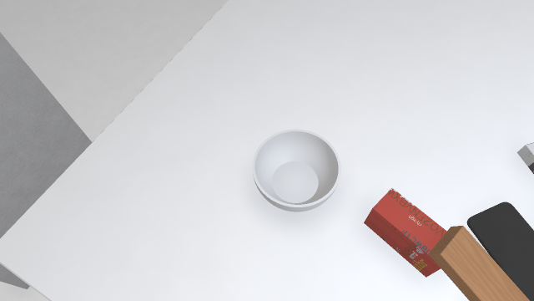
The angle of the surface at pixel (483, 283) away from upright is 69 degrees.
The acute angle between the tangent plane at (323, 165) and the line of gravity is 37 degrees.
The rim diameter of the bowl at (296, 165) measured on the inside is 12 centimeters.
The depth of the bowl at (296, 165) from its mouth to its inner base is 5 centimeters.
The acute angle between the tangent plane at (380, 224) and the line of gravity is 0 degrees.
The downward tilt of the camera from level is 59 degrees.
